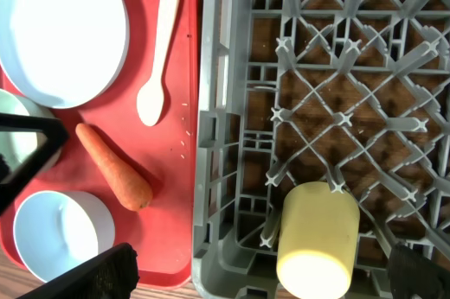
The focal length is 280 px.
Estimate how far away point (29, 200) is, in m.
0.33
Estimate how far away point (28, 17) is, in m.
0.35
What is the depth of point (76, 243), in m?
0.38
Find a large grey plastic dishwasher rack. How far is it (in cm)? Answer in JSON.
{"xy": [241, 264], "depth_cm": 28.8}
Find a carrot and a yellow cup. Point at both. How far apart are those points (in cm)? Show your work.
Carrot: pixel (130, 187), depth ≈ 32.2 cm
Yellow cup: pixel (320, 216), depth ≈ 22.5 cm
Gap across the image ≈ 19.8 cm
Depth gap = 32.2 - 22.5 = 9.7 cm
Straight-line distance = sqrt(gap across the image^2 + depth gap^2) = sqrt(19.8^2 + 9.7^2) = 22.0 cm
